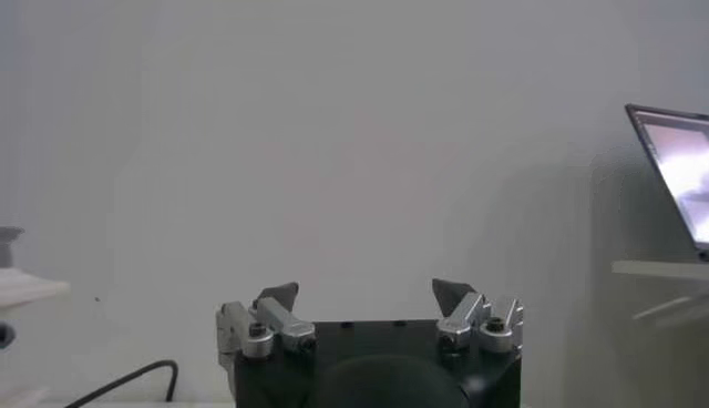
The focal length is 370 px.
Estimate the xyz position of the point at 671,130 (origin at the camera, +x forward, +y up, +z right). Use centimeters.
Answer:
(53.2, 11.8, 46.4)

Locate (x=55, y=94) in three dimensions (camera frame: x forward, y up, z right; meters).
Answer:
(0.494, 0.158, -0.412)

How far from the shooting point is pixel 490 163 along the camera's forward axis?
567 millimetres

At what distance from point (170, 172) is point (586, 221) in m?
0.636

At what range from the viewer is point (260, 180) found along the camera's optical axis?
518 mm

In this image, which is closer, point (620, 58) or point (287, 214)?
point (287, 214)

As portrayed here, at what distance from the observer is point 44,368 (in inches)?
18.29

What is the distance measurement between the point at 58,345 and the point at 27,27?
430 mm

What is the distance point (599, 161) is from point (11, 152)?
868mm

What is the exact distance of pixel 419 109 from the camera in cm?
55.8

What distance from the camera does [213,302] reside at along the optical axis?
0.496 meters

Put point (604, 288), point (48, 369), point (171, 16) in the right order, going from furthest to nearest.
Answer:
point (604, 288) → point (171, 16) → point (48, 369)

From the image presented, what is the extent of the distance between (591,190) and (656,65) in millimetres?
263

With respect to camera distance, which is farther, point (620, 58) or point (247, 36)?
point (620, 58)

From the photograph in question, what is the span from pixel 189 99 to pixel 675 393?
0.869 m

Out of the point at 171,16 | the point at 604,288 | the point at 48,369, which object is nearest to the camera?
the point at 48,369

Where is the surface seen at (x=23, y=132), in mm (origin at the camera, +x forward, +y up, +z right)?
(486, 105, -448)

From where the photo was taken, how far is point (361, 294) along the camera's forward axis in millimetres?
523

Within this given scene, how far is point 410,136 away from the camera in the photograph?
1.812 feet

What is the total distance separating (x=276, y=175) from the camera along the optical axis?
521 millimetres

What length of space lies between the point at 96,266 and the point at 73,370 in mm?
135

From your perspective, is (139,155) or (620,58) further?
(620,58)

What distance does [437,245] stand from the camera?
54.4cm
